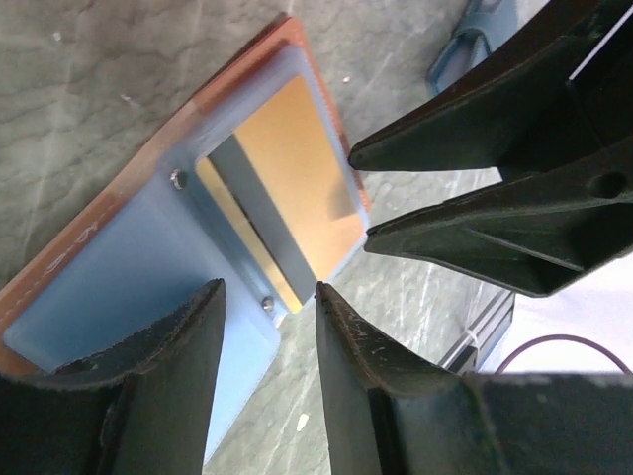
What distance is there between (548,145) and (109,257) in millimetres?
176

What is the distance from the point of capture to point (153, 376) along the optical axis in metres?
0.069

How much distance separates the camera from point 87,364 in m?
0.074

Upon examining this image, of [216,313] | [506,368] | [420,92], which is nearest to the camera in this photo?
[216,313]

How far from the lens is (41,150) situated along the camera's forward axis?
106 mm

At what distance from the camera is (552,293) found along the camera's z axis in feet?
0.593

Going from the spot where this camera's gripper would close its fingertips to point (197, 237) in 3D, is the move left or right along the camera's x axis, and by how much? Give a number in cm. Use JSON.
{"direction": "left", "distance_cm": 2.2}

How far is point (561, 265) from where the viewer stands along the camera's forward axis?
168mm

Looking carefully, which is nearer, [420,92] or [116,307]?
[116,307]

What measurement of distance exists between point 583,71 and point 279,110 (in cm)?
11.9

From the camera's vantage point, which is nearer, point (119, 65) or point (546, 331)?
point (119, 65)

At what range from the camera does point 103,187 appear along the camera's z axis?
12.2 cm

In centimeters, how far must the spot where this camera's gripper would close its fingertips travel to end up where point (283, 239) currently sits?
2.7

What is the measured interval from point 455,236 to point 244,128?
88mm

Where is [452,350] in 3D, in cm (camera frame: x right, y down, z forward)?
(13.9, 11.6, 44.8)

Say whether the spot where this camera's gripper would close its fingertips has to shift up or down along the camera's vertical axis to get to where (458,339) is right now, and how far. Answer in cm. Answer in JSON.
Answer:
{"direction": "down", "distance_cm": 8.8}

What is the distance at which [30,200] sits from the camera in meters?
0.106

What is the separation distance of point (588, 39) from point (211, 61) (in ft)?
0.431

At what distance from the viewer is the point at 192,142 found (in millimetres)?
133

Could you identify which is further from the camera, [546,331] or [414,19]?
[546,331]

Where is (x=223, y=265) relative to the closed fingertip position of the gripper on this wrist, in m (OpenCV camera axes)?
(-0.017, -0.008, 0.001)

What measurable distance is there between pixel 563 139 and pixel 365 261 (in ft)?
0.392

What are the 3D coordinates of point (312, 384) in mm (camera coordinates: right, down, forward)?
(-3, 81, 236)

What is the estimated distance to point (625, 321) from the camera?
56.2 cm

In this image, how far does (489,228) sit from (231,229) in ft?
0.311

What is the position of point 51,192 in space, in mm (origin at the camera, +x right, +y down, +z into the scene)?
(-72, -12, 111)

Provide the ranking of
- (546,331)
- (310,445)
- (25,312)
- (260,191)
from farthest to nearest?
1. (546,331)
2. (310,445)
3. (260,191)
4. (25,312)
